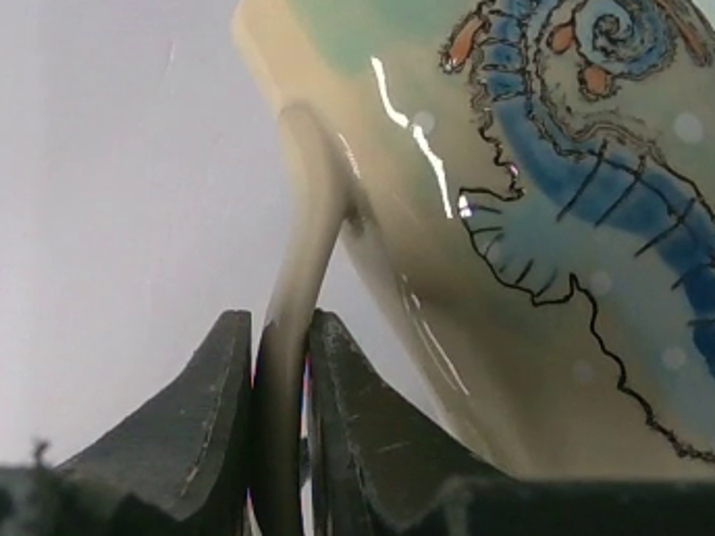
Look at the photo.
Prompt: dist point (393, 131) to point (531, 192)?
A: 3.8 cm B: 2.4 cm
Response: B

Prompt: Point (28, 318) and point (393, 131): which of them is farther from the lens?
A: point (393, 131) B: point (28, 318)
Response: B

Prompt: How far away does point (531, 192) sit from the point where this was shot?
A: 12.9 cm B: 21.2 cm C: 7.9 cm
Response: A

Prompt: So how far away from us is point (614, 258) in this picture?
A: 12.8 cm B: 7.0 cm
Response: A

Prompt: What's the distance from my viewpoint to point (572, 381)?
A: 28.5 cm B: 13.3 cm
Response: B

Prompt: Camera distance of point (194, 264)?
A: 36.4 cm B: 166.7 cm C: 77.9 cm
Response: C

